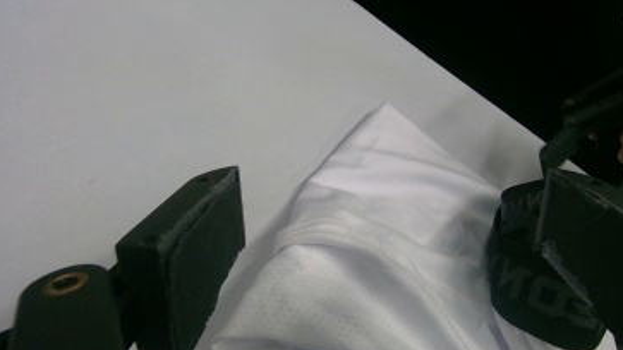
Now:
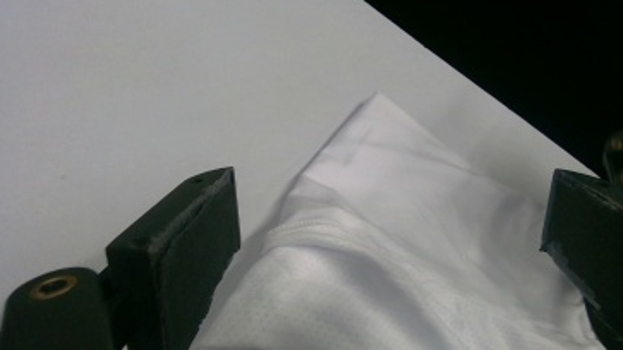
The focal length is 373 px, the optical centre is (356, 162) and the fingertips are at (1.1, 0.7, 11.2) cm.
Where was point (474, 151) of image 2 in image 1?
[470, 155]
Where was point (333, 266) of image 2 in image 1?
[340, 263]
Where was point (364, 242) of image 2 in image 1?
[368, 241]
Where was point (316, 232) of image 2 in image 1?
[323, 231]
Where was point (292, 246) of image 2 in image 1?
[301, 244]
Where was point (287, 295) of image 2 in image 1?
[298, 290]
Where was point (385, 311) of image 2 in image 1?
[388, 304]
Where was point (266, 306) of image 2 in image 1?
[280, 300]
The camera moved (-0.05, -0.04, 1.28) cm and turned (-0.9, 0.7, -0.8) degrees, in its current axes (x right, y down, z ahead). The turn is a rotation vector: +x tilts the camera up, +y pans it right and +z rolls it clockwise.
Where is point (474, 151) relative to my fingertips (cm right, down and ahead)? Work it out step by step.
Match in image 1: (470, 155)
Lens distortion: small
Corrected for the turn = (470, 155) rotated by (0.9, -0.7, 0.8) degrees = (465, 151)
Shift in x = 465 - 474 = -9 px, too small to triangulate
Depth ≈ 31.4 cm
Right of the camera = (x - centre x) * depth / focal length = (474 - 356) * 31.4 / 373 = 9.9 cm
Down from the camera = (y - centre y) * depth / focal length = (151 - 162) * 31.4 / 373 = -0.9 cm
Offset = (right, down, depth) - fingertips = (9.9, -0.9, 31.4) - (1.1, 0.7, 11.2) = (8.8, -1.6, 20.2) cm
Is that point where the fingertips would close? no
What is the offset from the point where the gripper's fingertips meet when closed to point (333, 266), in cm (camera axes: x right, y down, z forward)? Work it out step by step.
Match in image 1: (340, 263)
Lens distortion: small
Corrected for the turn = (340, 263) rotated by (0.9, -0.7, 0.8) degrees = (334, 257)
Shift in y = 257 - 266 = -9 px, too small to triangulate
Depth ≈ 14.0 cm
Right of the camera = (x - centre x) * depth / focal length = (333 - 356) * 14.0 / 373 = -0.9 cm
Down from the camera = (y - centre y) * depth / focal length = (266 - 162) * 14.0 / 373 = 3.9 cm
Offset = (right, down, depth) - fingertips = (-0.9, 3.9, 14.0) - (1.1, 0.7, 11.2) = (-2.0, 3.2, 2.8) cm
Is that point where the fingertips would close? no
